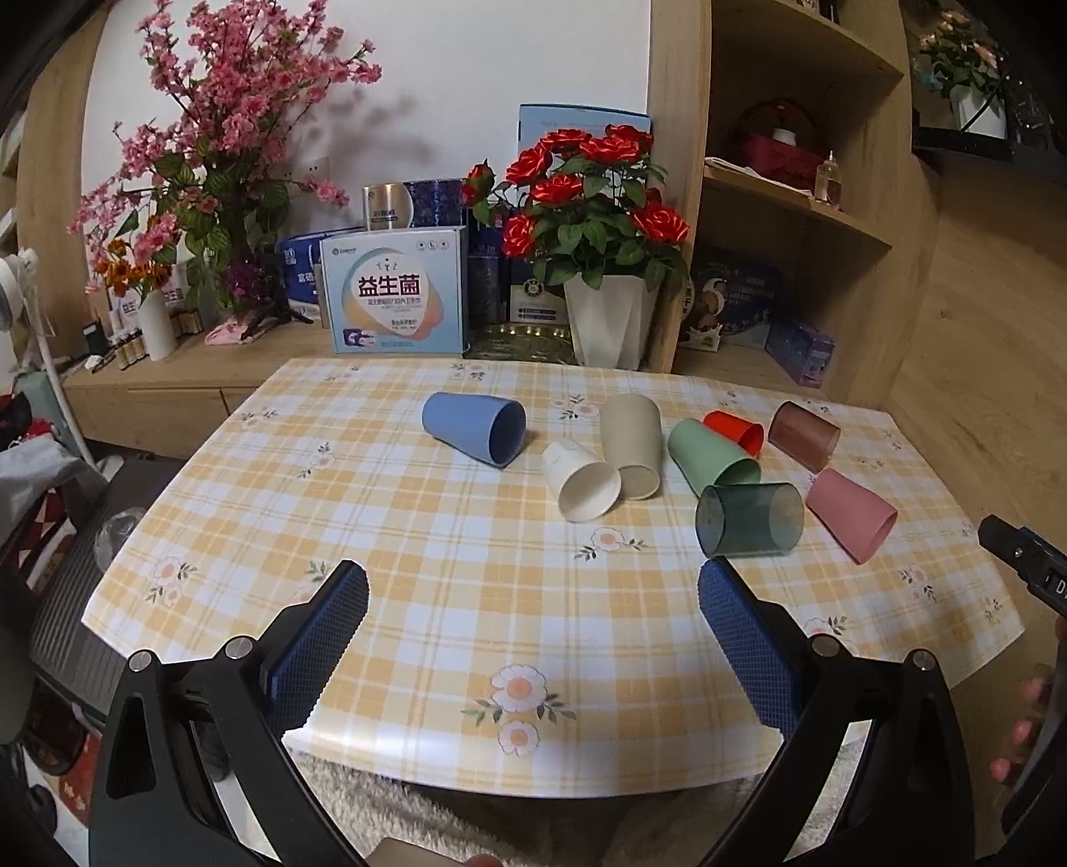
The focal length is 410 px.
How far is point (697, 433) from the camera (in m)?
0.426
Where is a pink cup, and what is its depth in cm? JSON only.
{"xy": [853, 513], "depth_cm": 33.1}
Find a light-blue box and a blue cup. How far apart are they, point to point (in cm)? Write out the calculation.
Light-blue box: pixel (394, 287), depth: about 68.3 cm
Blue cup: pixel (483, 425), depth: about 41.0 cm
Gap across the image: about 33.4 cm
Depth gap = 68.3 - 41.0 = 27.3 cm
Total distance = sqrt(gap across the image^2 + depth gap^2) = sqrt(33.4^2 + 27.3^2) = 43.1 cm
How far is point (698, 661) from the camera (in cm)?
26.8
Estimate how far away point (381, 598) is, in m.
0.304
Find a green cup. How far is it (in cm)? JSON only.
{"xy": [701, 453], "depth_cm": 40.0}
